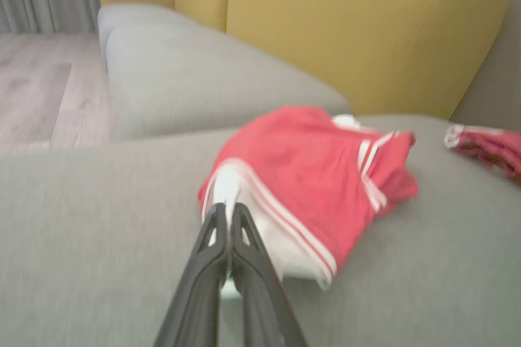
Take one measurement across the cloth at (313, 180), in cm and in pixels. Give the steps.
Actual size ≈ 12.8 cm
Opposite edges: (243, 127), (370, 223)
Apparent size = sqrt((370 - 243)^2 + (223 - 127)^2) = 159 px
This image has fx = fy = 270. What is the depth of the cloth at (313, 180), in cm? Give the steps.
Distance from the camera = focal length * actual size / apparent size = 270 * 12.8 / 159 = 21.7 cm
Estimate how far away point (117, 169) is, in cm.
26.8
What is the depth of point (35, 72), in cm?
167.7
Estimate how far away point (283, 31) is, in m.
0.966
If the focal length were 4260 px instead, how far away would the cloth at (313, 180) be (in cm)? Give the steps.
Distance from the camera = focal length * actual size / apparent size = 4260 * 12.8 / 159 = 342.9 cm
